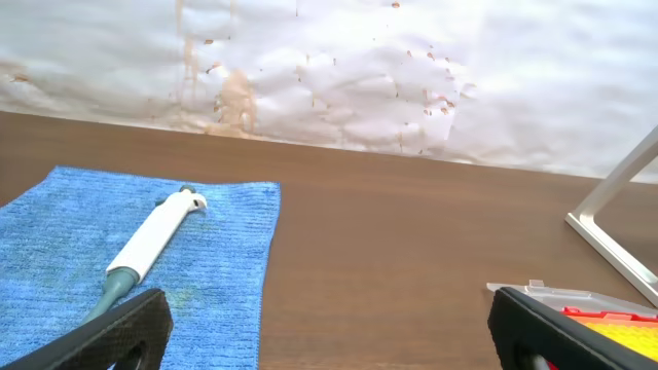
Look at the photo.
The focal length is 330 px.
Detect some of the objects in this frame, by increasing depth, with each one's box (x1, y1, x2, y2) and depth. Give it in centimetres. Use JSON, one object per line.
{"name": "white electronic pipette", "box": [83, 186, 207, 324], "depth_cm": 28.7}
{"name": "blue cloth", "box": [0, 168, 281, 369], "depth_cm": 33.0}
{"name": "white metal stand", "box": [565, 127, 658, 307], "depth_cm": 47.6}

